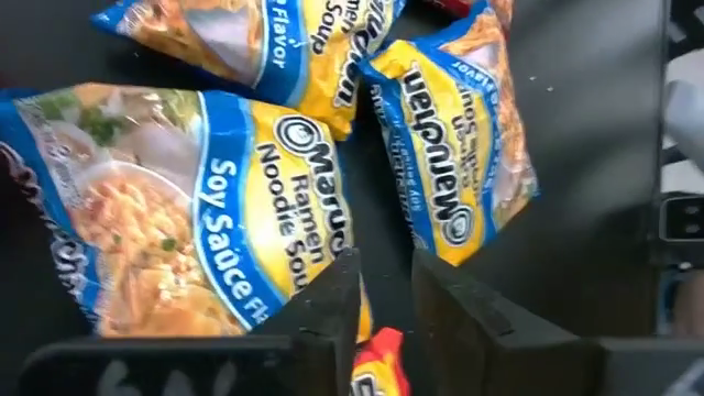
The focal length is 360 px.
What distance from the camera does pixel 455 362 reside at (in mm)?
71

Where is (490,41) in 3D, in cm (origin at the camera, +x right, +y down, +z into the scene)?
(7.7, -9.2, 20.3)

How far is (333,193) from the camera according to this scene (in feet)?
0.52

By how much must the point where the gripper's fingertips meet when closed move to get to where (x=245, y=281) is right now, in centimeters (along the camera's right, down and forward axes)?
(-5.2, 1.1, 2.6)

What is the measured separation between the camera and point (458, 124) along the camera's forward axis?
175 millimetres

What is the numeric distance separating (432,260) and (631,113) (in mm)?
360

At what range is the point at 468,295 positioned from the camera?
0.07 metres

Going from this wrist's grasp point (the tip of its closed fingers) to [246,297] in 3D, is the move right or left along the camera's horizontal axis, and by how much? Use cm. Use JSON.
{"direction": "left", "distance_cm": 5.1}

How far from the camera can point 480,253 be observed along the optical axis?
0.23 metres

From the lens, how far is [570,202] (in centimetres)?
27.9

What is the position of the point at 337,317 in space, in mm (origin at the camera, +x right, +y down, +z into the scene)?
(-3, 21, 64)

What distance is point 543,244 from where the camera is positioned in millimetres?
258

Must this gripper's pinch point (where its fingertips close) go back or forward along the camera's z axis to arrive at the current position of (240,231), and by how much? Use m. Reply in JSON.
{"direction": "forward", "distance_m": 0.027}

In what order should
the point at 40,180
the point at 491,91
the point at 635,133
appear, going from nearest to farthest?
the point at 40,180
the point at 491,91
the point at 635,133

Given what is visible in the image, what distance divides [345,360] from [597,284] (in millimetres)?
291

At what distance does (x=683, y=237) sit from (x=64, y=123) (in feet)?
1.38

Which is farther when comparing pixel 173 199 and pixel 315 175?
pixel 315 175

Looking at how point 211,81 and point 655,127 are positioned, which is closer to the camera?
point 211,81

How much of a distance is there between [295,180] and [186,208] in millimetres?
43

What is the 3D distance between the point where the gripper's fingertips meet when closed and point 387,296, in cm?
9.2

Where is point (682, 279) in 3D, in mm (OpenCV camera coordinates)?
(298, 72, 321)

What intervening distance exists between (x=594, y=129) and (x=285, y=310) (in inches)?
13.35

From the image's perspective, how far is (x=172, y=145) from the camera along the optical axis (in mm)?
130

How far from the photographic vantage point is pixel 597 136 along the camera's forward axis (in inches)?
12.16

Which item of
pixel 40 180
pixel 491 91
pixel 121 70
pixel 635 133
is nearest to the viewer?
pixel 40 180

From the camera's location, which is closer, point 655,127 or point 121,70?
point 121,70
